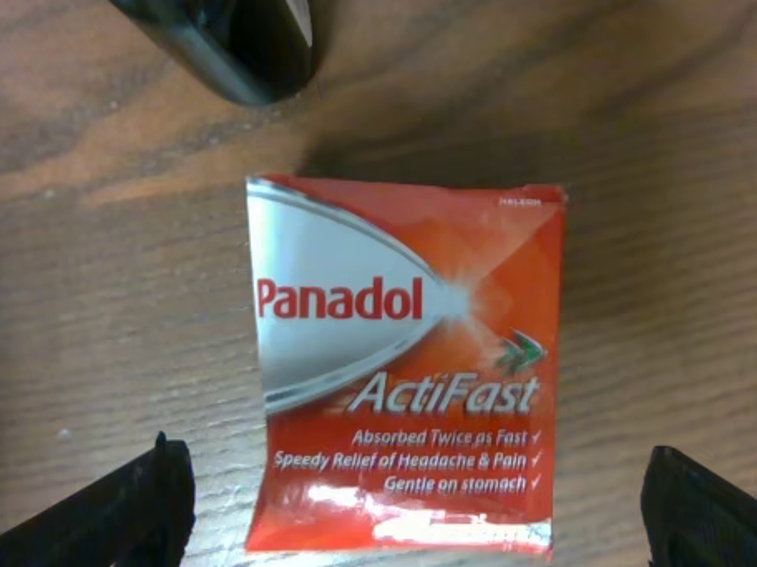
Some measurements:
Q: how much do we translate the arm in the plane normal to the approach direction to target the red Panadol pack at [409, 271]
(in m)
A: 0.002 m left and 0.027 m up, roughly.
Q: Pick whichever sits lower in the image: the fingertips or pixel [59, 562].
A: Pixel [59, 562] is lower in the image.
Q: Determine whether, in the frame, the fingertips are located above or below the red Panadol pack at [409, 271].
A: The fingertips appear below the red Panadol pack at [409, 271] in the frame.
